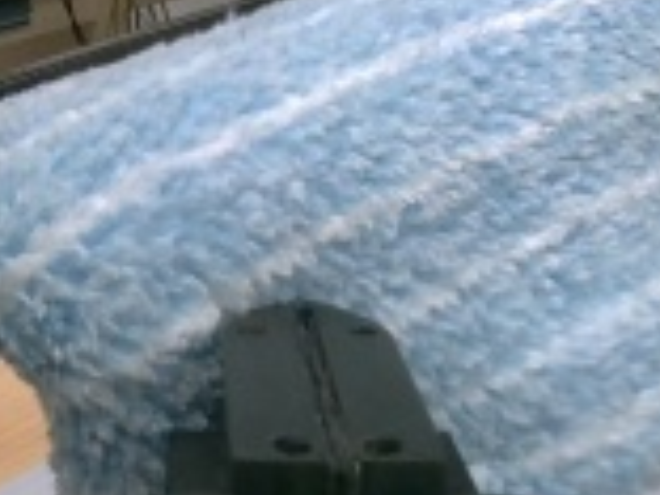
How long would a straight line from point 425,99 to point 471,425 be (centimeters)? They're about 4 cm apart.
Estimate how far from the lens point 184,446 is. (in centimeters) Estimated at 9 cm.
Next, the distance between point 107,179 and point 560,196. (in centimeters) About 8 cm.
